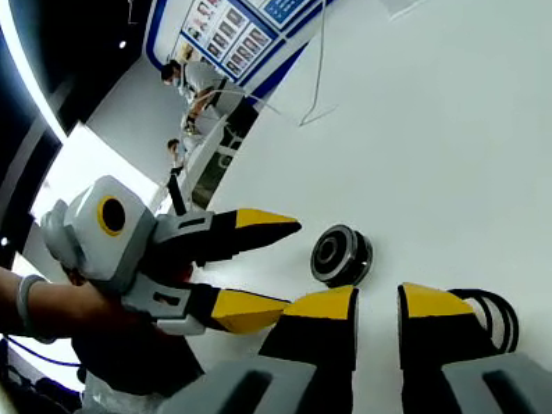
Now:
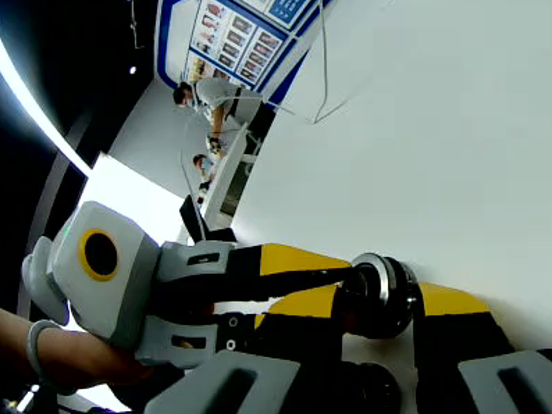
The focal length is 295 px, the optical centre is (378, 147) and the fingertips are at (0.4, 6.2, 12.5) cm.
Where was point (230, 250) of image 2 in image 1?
[212, 216]
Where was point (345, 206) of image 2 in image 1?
[322, 196]
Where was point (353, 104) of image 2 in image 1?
[341, 112]
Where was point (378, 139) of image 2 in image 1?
[356, 145]
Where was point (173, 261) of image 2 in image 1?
[166, 228]
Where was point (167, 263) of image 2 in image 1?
[161, 229]
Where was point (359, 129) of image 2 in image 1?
[341, 136]
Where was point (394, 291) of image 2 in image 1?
[353, 259]
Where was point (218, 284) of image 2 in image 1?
[200, 243]
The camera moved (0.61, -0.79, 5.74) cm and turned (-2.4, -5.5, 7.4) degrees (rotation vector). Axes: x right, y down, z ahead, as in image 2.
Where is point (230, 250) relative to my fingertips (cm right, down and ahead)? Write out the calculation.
Same point in image 1: (212, 216)
Lens distortion: too large to triangulate
Depth by eye ≈ 14.3 cm
Right of the camera ≈ -8.3 cm
Down from the camera ≈ 5.8 cm
From the fingertips = (right, down, depth) - fingertips = (-8.3, 5.8, 14.3) - (0.4, 6.2, 12.5) = (-8.7, -0.4, 1.8) cm
Between the fingers? no
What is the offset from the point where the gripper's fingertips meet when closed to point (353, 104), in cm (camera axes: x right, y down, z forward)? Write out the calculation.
Same point in image 1: (341, 112)
Lens distortion: too large to triangulate
Depth by eye ≈ 31.3 cm
Right of the camera = (x - centre x) * depth / focal length = (353 - 378) * 31.3 / 295 = -2.7 cm
Down from the camera = (y - centre y) * depth / focal length = (104 - 147) * 31.3 / 295 = -4.6 cm
From the fingertips = (right, down, depth) - fingertips = (-2.7, -4.6, 31.3) - (0.4, 6.2, 12.5) = (-3.1, -10.8, 18.8) cm
Between the fingers? no
